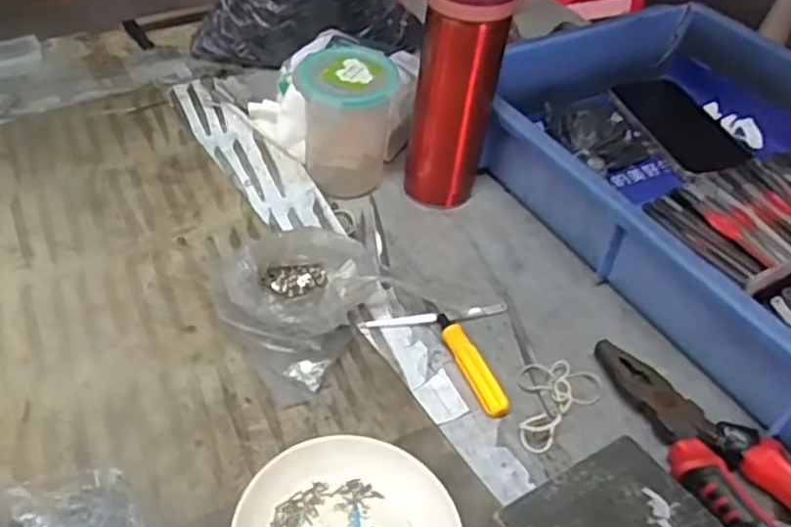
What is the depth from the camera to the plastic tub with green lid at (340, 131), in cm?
57.6
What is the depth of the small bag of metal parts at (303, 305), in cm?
48.7
